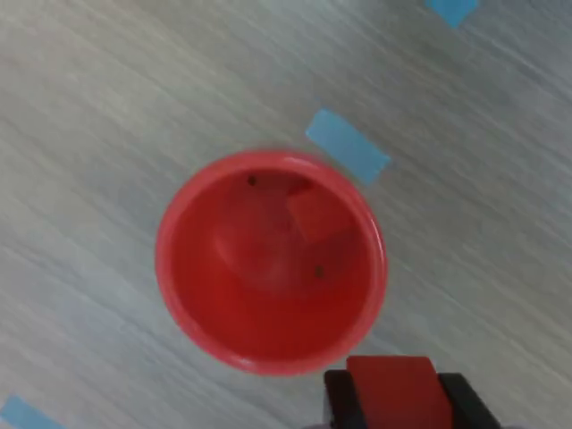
**Report the depth value at the spot at pixel (303, 239).
[A] 432 millimeters [B] 287 millimeters**
[B]

**Estimate the camera's range to the spot at pixel (533, 113).
[A] 482 millimeters [B] 266 millimeters [C] 146 millimeters [D] 874 millimeters**
[B]

**How far is the spot at pixel (526, 33) from where the picture was taken?
[A] 257 millimeters [B] 364 millimeters**
[A]

**Which one is more distant from the lens: the spot at pixel (171, 349) or the spot at pixel (340, 50)?
[A] the spot at pixel (171, 349) [B] the spot at pixel (340, 50)**
[A]

**Between the spot at pixel (526, 33) and the spot at pixel (208, 28), how far is it?
[A] 40 millimeters [B] 78 millimeters [C] 151 millimeters**
[C]

**What's the distance from my viewpoint to the spot at pixel (208, 28)?
[A] 190 millimeters [B] 272 millimeters [C] 391 millimeters**
[B]

**How far from the spot at pixel (435, 279) is the spot at pixel (340, 50)?
[A] 76 millimeters [B] 128 millimeters**
[B]

